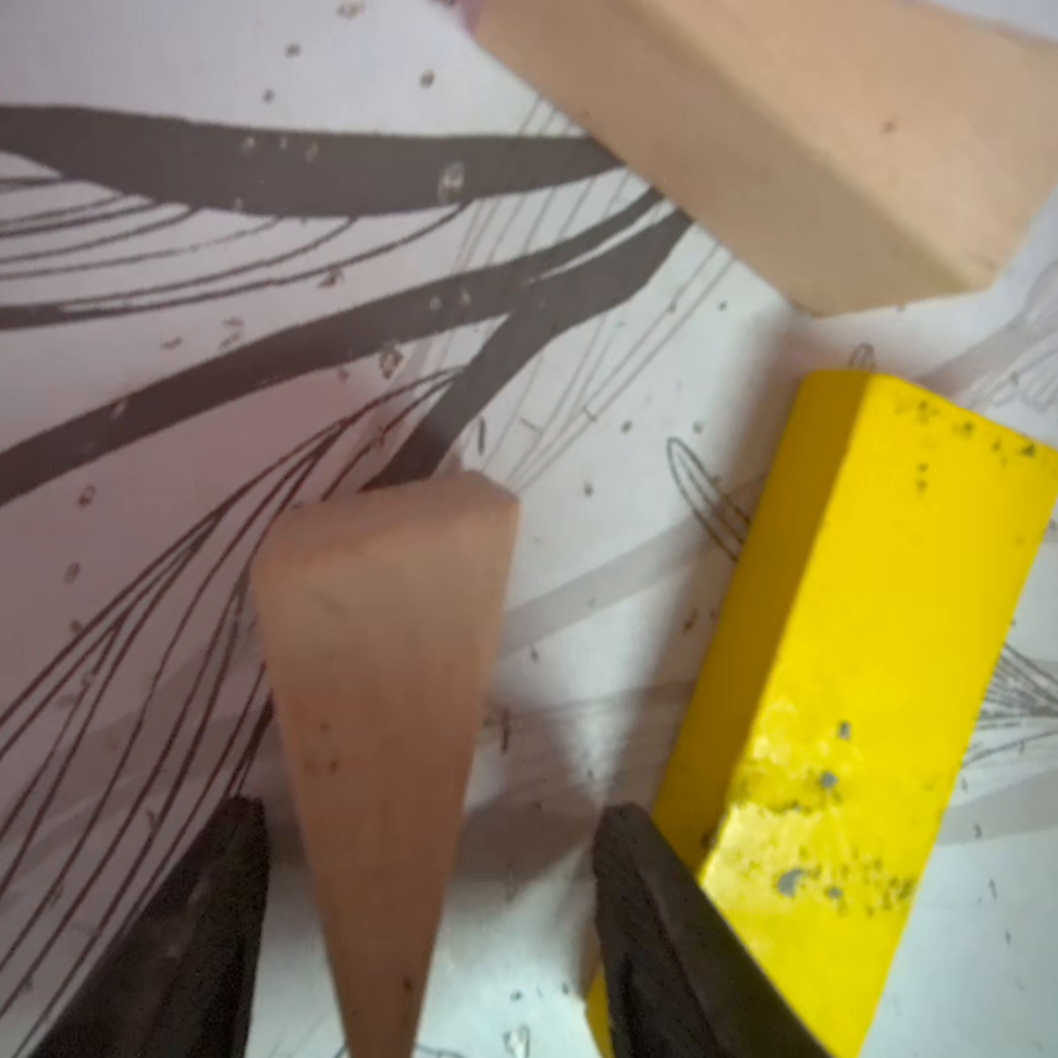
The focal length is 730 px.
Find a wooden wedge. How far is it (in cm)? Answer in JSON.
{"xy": [860, 132], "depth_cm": 7.2}
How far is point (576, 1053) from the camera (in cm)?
10.4
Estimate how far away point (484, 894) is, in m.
0.101
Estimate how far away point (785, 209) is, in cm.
8.4
